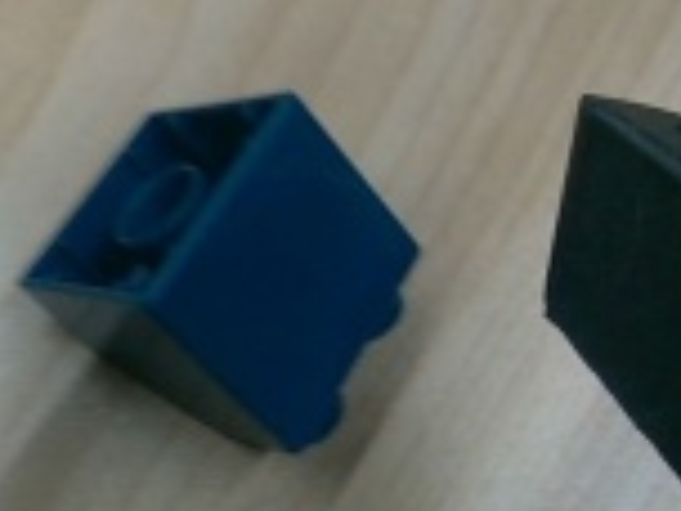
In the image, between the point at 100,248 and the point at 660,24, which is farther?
the point at 660,24

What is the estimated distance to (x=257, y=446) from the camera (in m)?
0.123

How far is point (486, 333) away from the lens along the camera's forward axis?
13.7 cm

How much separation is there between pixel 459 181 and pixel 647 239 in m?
0.052

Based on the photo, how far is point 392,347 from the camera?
135mm

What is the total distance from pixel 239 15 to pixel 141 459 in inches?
2.82

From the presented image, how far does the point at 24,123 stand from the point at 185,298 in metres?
0.053

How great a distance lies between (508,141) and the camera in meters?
0.150

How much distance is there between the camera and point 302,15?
0.508 feet

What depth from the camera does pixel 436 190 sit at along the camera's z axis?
0.145 meters

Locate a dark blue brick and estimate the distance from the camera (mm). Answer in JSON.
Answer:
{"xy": [235, 262], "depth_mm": 107}

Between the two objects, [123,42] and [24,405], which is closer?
[24,405]

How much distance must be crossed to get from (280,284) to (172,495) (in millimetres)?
33

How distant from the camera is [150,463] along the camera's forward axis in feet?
0.406

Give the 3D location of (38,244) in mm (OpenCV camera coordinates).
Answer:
(-43, -1, 133)

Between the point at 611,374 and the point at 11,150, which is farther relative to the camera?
the point at 11,150

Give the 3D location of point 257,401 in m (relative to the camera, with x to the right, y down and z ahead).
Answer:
(-0.010, 0.016, 0.111)

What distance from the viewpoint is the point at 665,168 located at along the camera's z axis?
0.094 meters
